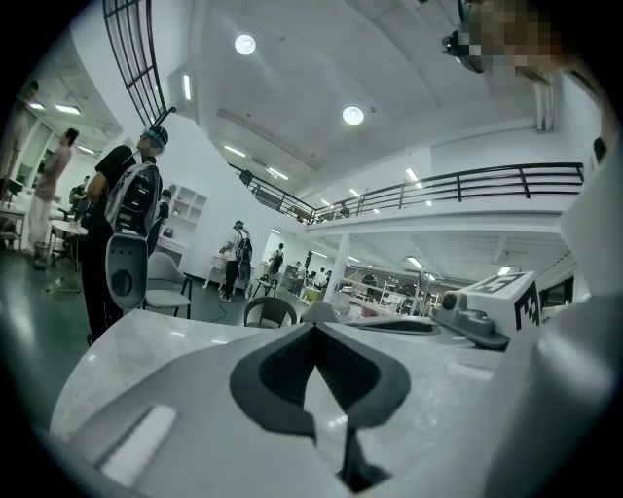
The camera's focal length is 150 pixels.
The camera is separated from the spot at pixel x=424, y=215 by 2113 millimeters.
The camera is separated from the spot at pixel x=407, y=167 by 4208 millimeters.
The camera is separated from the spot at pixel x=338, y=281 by 3638 millimeters.
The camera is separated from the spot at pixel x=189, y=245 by 2525 millimeters.
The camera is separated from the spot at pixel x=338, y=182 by 5265 millimeters.
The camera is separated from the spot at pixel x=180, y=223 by 2396 millimeters.
